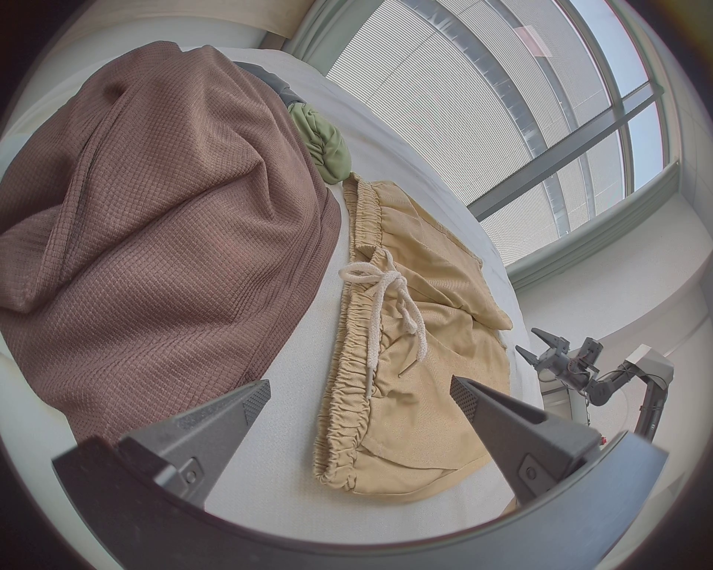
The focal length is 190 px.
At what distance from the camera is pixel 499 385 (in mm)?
317

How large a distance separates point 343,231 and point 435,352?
174 mm

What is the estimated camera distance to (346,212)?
8.77 inches

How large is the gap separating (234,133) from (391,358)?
0.651ft

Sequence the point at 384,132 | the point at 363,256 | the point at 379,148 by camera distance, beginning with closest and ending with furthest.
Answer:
the point at 363,256 < the point at 379,148 < the point at 384,132

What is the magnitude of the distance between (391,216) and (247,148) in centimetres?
15.4

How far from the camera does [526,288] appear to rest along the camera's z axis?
1591mm

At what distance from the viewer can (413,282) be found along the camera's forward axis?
19.7 cm

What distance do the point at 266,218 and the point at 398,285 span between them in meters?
0.11

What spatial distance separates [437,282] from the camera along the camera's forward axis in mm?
217

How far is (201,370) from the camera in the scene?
0.07 meters

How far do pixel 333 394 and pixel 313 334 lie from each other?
1.79 inches

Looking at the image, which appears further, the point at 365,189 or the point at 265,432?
the point at 365,189

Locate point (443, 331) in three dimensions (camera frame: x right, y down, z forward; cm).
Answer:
(10.8, 5.8, 22.3)

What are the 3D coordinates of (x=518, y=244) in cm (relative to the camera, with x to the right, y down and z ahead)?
(144.0, -36.6, 137.6)

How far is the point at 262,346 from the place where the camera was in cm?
9.7

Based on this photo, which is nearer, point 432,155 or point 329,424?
point 329,424

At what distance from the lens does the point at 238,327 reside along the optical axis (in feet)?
0.29

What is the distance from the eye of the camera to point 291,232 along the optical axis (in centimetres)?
12.6

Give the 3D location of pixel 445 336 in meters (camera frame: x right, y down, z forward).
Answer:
(0.113, 0.065, 0.229)

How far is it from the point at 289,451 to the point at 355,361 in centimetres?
7.2

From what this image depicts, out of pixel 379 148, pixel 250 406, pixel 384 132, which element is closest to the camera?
pixel 250 406

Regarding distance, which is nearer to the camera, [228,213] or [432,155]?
[228,213]
